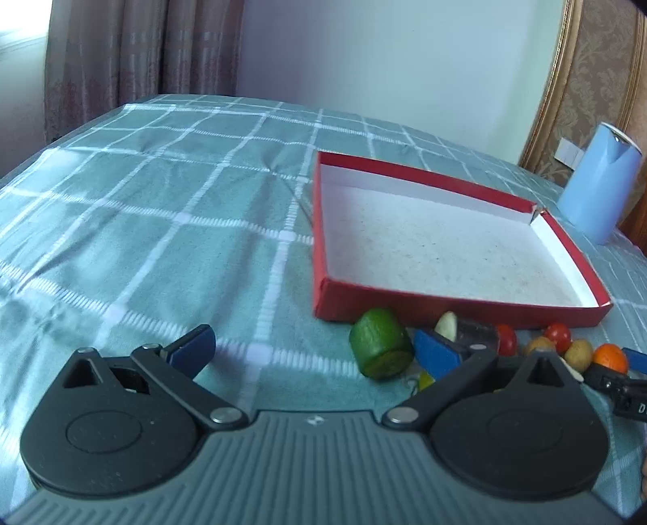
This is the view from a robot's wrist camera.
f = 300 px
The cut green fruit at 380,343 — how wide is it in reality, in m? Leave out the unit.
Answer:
0.029
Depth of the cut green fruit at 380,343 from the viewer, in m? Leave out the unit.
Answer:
0.142
